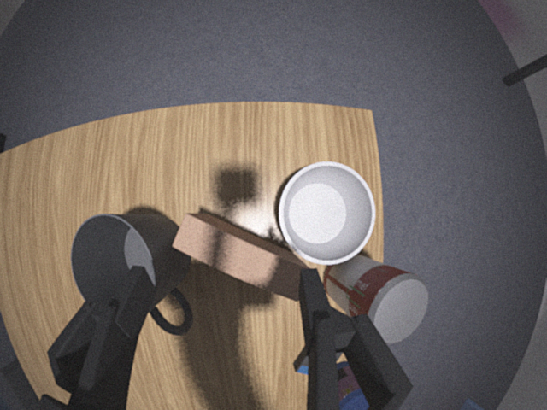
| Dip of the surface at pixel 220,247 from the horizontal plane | 0 deg |
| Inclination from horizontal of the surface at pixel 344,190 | 65 deg |
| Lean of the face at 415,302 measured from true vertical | 90 deg |
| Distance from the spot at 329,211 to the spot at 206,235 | 15.6 cm |
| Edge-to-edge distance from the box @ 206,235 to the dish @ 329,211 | 0.3 cm |
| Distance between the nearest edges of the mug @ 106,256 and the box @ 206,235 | 1.3 cm |
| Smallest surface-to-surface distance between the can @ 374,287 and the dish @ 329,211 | 0.6 cm |
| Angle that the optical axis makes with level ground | 84 deg |
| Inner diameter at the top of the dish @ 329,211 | 9.9 cm |
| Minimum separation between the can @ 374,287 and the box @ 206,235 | 4.6 cm |
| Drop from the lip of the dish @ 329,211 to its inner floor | 4.3 cm |
